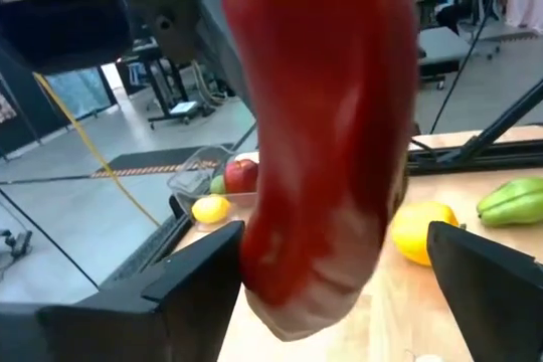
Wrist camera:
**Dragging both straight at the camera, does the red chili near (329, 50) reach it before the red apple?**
yes

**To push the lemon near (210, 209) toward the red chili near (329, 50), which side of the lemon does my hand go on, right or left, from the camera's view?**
left

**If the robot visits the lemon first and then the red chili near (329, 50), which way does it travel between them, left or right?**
right

